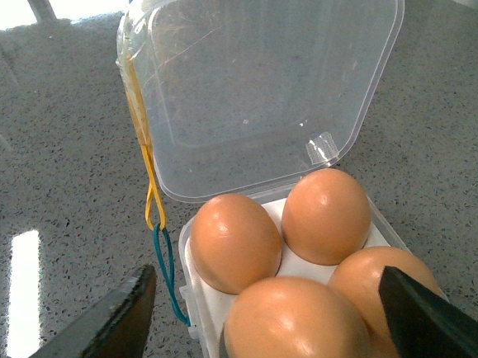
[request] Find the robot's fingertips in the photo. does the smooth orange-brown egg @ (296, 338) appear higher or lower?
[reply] lower
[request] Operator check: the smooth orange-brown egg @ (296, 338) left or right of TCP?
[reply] right
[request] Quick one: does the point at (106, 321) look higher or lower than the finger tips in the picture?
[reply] lower
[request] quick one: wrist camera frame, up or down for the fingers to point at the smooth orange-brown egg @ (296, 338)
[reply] down
